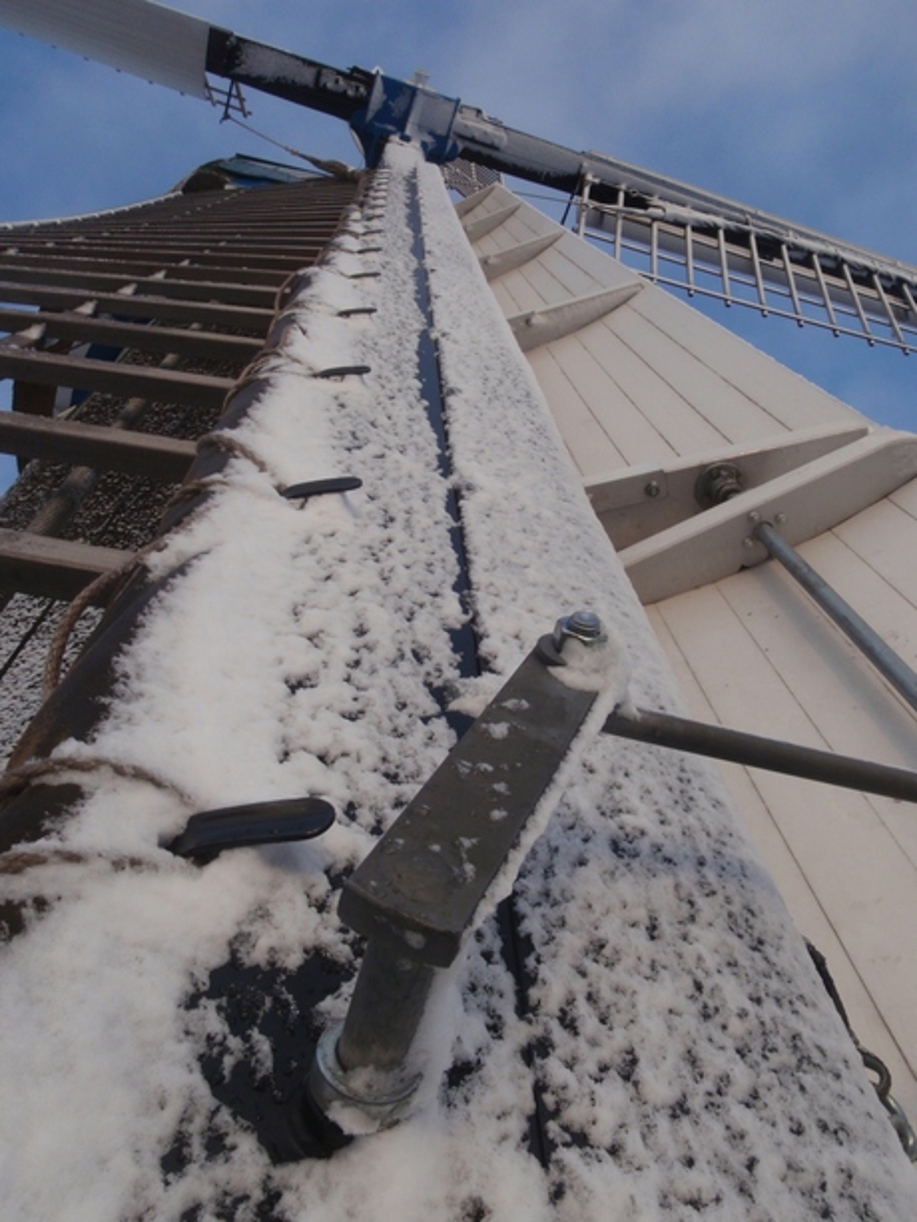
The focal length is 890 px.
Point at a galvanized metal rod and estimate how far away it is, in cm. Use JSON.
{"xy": [383, 1009], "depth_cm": 34.7}
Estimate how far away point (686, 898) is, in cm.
55.2
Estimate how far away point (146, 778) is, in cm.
46.8
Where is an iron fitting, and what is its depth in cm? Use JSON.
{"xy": [357, 1091], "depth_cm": 37.2}
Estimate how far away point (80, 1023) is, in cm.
38.4
